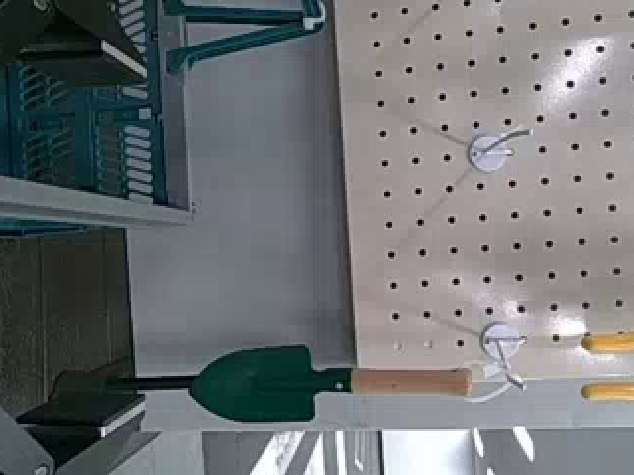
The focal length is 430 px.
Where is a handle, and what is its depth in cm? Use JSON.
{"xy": [450, 382], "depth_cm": 30.8}
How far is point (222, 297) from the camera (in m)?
0.47
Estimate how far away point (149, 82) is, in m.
0.33
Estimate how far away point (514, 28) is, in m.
0.39
